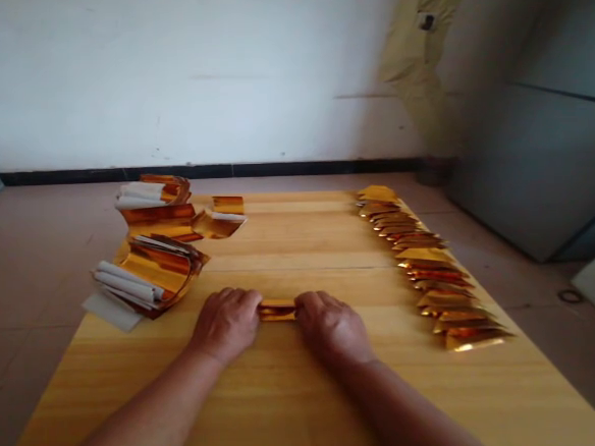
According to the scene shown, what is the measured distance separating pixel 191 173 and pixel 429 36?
4.698 feet

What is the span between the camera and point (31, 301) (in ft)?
3.423

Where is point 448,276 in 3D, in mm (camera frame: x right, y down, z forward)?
(235, 109, 581)

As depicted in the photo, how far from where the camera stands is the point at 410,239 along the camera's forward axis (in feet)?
2.106

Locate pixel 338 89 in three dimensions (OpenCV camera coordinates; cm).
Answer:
(19.8, -83.5, 145.6)

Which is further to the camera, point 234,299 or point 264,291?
point 264,291

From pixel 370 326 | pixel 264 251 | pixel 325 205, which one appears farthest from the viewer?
pixel 325 205

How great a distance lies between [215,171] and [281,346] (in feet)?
4.952

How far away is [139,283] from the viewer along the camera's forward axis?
0.433m

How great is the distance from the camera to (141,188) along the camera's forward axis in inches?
23.29

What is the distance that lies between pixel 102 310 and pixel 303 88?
144.6cm

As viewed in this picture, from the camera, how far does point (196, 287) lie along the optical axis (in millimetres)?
519

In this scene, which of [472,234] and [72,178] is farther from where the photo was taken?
[72,178]

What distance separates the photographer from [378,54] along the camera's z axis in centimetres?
138.1

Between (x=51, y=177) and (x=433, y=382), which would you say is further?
(x=51, y=177)

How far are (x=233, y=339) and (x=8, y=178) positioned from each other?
2086 mm

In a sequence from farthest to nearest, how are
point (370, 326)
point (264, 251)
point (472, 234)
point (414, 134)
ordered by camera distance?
1. point (414, 134)
2. point (472, 234)
3. point (264, 251)
4. point (370, 326)

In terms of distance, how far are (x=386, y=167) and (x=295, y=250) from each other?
156.0 centimetres

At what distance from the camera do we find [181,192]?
2.216 ft

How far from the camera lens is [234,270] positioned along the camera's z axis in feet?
1.832

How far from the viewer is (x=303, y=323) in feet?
1.466

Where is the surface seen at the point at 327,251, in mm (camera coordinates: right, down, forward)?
(50, 64, 604)

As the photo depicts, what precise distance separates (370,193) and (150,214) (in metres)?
0.508
